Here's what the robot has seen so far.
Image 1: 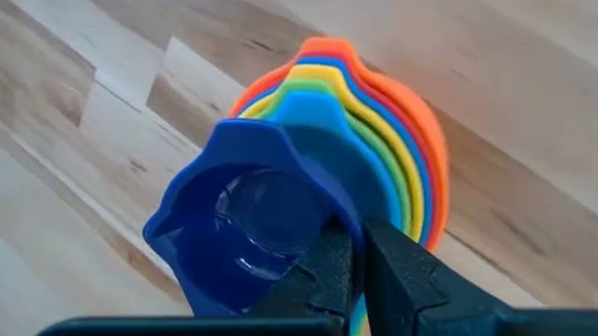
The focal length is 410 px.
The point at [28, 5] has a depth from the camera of 10.0 inches.
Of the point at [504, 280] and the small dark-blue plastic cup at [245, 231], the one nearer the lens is the small dark-blue plastic cup at [245, 231].
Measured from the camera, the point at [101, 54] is 9.4 inches away.
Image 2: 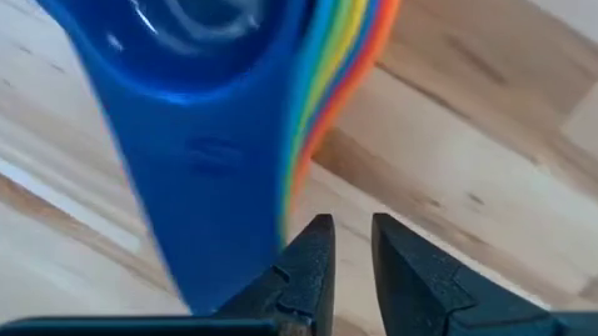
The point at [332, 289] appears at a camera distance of 3.3 inches.
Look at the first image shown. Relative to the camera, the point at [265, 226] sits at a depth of 5.0 inches.
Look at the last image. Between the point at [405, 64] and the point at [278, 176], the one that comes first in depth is the point at [278, 176].
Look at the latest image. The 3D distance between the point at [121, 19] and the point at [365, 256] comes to 5.0 inches.
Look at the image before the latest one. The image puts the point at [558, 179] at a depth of 6.1 inches.
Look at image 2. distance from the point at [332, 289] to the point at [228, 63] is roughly 2.1 inches
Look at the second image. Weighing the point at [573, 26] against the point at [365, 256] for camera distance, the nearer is the point at [573, 26].
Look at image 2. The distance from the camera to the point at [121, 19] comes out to 3.7 inches.
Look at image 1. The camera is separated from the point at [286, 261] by 5.0 inches.
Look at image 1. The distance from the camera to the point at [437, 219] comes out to 4.9 inches.
